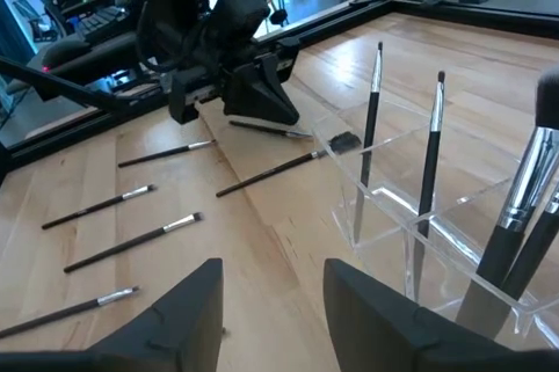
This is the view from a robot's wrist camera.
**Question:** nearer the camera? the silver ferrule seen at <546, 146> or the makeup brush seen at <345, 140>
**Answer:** The silver ferrule.

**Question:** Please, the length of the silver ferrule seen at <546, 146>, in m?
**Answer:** Approximately 0.045 m.

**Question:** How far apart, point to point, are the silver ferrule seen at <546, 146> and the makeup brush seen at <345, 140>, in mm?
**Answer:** Approximately 230 mm.

